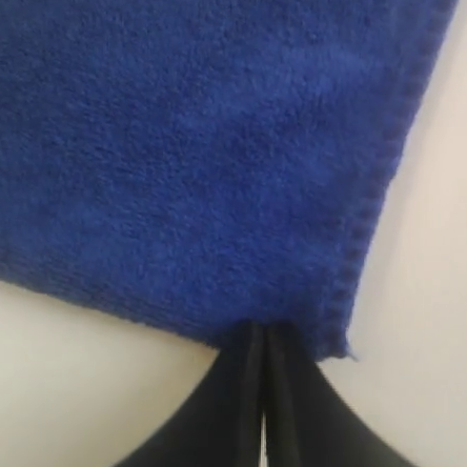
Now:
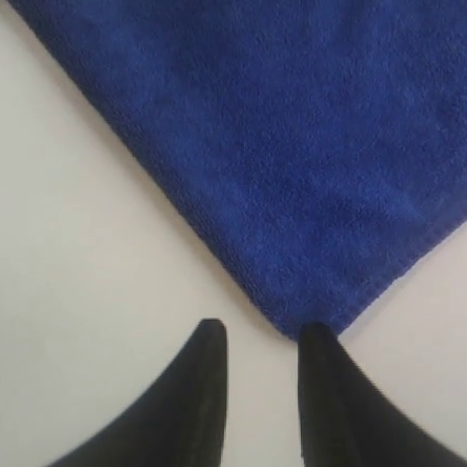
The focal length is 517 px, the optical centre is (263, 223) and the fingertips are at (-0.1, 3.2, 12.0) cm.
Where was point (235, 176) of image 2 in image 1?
[74, 193]
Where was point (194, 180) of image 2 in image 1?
[18, 242]
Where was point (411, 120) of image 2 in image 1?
out of view
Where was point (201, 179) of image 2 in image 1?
[28, 232]
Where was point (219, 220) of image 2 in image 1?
[88, 271]
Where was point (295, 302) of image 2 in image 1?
[263, 313]
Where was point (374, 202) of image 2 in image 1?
[290, 92]
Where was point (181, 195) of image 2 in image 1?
[13, 272]
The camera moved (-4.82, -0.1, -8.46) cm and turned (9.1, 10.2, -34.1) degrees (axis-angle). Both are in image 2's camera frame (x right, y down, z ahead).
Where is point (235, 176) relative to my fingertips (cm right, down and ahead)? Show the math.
In image 1: (74, 193)
Lens distortion: small
Without the rotation = (74, 193) rotated by (-9.1, -10.2, 34.1) degrees = (0, 136)
Shift in x = 0 - 235 = -235 px
Pixels from centre = 0 - 263 = -263 px
Depth = (focal length * move right - pixels from centre * move ahead) / shift = (517 * (-4.82) - (-263) * (-8.46)) / (-235) = (-2491.94 - 2224.98) / (-235) = -4716.92 / (-235) = 20.1 cm
Right of the camera = (x - centre x) * depth / focal length = (235 - 263) * 20.1 / 517 = -1.1 cm
Down from the camera = (y - centre y) * depth / focal length = (176 - 223) * 20.1 / 517 = -1.8 cm
Offset = (right, down, depth) - fingertips = (-1.1, -1.8, 20.1) - (-0.1, 3.2, 12.0) = (-1.0, -5.0, 8.1) cm
Between the fingers? no
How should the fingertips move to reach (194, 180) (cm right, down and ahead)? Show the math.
In image 1: (18, 242)
Lens distortion: small
Without the rotation = (18, 242) rotated by (-9.1, -10.2, 34.1) degrees = (-88, 142)
Shift in x = -88 - 194 = -282 px
Pixels from centre = -88 - 263 = -351 px
Depth = (focal length * move right - pixels from centre * move ahead) / shift = (517 * (-4.82) - (-351) * (-8.46)) / (-282) = (-2491.94 - 2969.46) / (-282) = -5461.4 / (-282) = 19.4 cm
Right of the camera = (x - centre x) * depth / focal length = (194 - 263) * 19.4 / 517 = -2.6 cm
Down from the camera = (y - centre y) * depth / focal length = (180 - 223) * 19.4 / 517 = -1.6 cm
Offset = (right, down, depth) - fingertips = (-2.6, -1.6, 19.4) - (-0.1, 3.2, 12.0) = (-2.5, -4.8, 7.4) cm
Between the fingers? no
